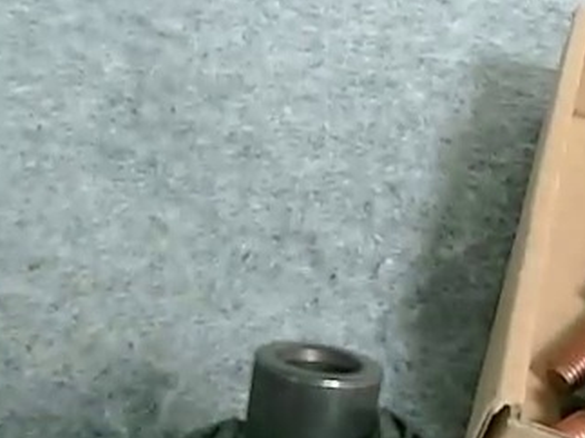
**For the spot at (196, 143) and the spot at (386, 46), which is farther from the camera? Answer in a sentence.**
Of the spot at (196, 143) and the spot at (386, 46), the one farther from the camera is the spot at (386, 46).

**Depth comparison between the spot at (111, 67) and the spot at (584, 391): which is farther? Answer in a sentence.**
Of the spot at (111, 67) and the spot at (584, 391), the more distant from the viewpoint is the spot at (111, 67).

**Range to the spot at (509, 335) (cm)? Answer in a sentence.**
The spot at (509, 335) has a depth from the camera of 16.7 cm.

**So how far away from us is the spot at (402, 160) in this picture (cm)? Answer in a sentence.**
From the viewpoint of this photo, the spot at (402, 160) is 26.0 cm away.

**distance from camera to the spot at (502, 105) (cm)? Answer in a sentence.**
The range from the camera to the spot at (502, 105) is 28.3 cm.

